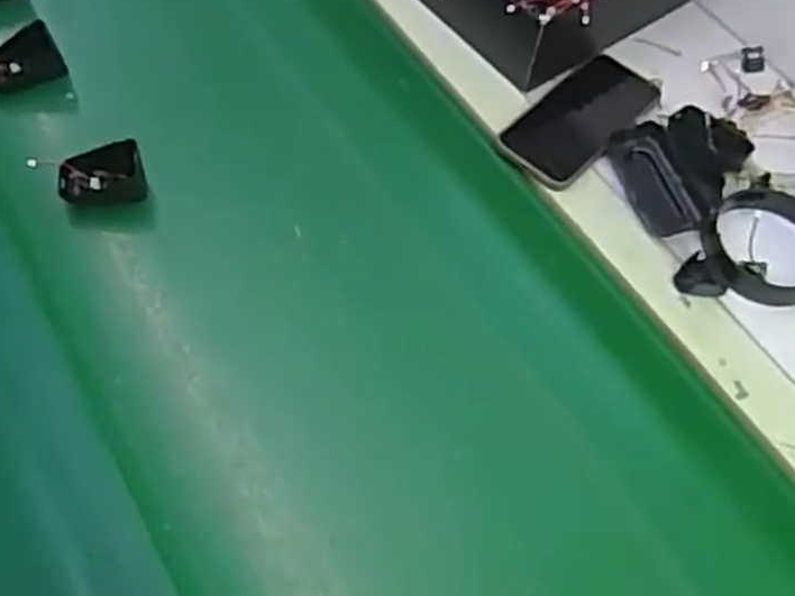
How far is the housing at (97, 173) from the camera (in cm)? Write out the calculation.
Endpoints: (57, 174), (145, 174)
True size ≈ 7.2 cm
Apparent size = 145 − 57 = 88 px
Focal length ≈ 870 px
Distance = focal length × true size / apparent size = 870 × 7.2 / 88 = 71.2 cm
